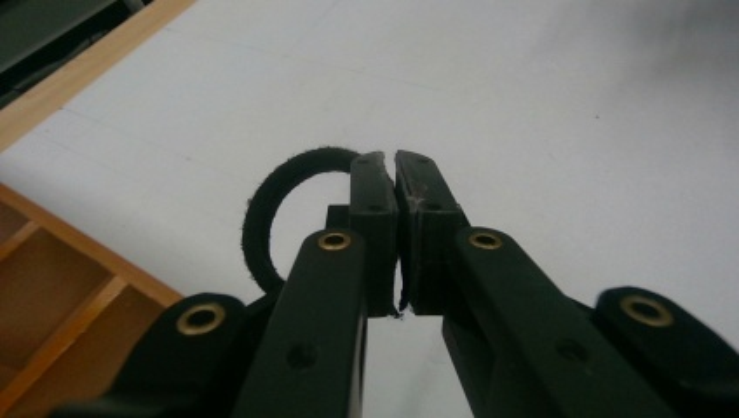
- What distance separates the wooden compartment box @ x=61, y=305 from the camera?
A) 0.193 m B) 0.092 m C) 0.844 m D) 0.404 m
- A
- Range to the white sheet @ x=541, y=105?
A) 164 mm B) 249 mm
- B
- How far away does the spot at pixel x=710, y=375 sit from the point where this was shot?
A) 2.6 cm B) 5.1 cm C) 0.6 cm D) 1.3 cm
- B
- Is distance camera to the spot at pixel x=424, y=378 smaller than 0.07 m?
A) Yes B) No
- B
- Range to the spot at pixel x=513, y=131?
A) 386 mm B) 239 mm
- B
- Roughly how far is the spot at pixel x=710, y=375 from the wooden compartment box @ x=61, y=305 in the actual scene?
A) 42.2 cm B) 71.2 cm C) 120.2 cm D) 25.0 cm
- D
